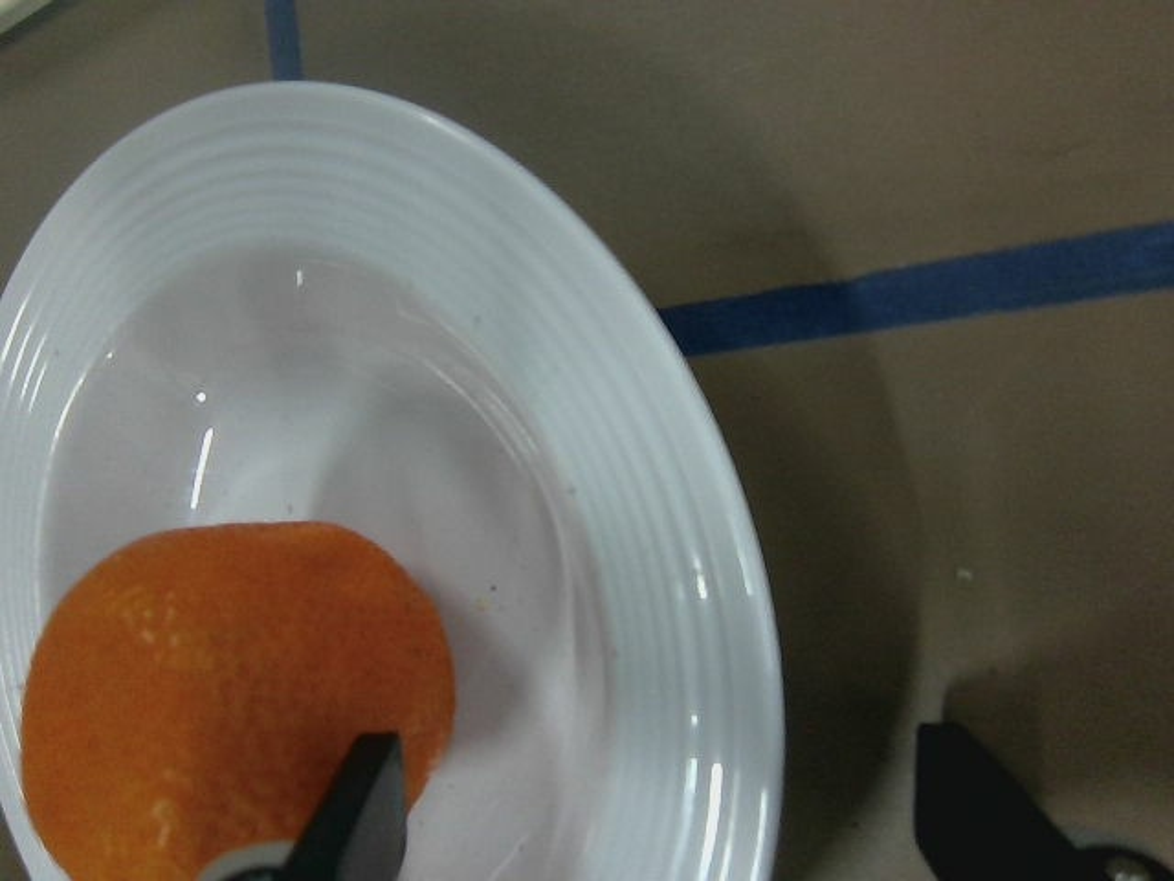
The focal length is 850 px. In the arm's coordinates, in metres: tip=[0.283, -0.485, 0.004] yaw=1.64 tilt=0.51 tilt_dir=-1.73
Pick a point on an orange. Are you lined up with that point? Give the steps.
Orange: at (210, 674)
Where the gripper would land: (653, 747)
Offset right in the image ≈ -0.051 m
Offset up in the image ≈ 0.023 m
Image right, in the arm's axes = (cos(yaw), sin(yaw)) = (cos(1.64), sin(1.64)) = (-0.069, 0.998)
Image up, in the arm's axes = (-sin(yaw), cos(yaw)) = (-0.998, -0.069)
Move = offset right × image right + offset up × image up = -0.051 × (-0.069, 0.998) + 0.023 × (-0.998, -0.069) = (-0.019, -0.052) m
New position = tip + move = (0.283, -0.485) + (-0.019, -0.052) = (0.264, -0.537) m
Length of the move = √((-0.019)² + (-0.052)²) = 0.055 m
Lined up (within 0.02 m)? 0.055 ≥ 0.02, so no
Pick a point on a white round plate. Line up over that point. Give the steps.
White round plate: at (303, 303)
Where the gripper would land: (653, 747)
Offset right in the image ≈ -0.071 m
Offset up in the image ≈ 0.088 m
Image right, in the arm's axes = (cos(yaw), sin(yaw)) = (cos(1.64), sin(1.64)) = (-0.069, 0.998)
Image up, in the arm's axes = (-sin(yaw), cos(yaw)) = (-0.998, -0.069)
Move = offset right × image right + offset up × image up = -0.071 × (-0.069, 0.998) + 0.088 × (-0.998, -0.069) = (-0.083, -0.077) m
New position = tip + move = (0.283, -0.485) + (-0.083, -0.077) = (0.200, -0.562) m
Length of the move = √((-0.083)² + (-0.077)²) = 0.113 m
Lined up before moving (within 0.02 m)? 0.113 ≥ 0.02, so no
